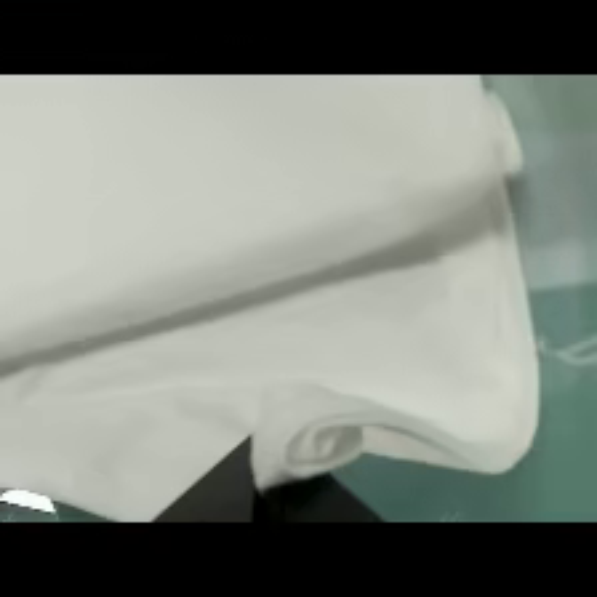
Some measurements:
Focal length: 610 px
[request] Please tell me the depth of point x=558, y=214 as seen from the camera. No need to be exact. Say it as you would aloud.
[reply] One hundred eighty millimetres.
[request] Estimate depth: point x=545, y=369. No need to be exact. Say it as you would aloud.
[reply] One hundred ninety-five millimetres.
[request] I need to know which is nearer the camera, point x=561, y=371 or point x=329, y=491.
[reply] Point x=329, y=491.
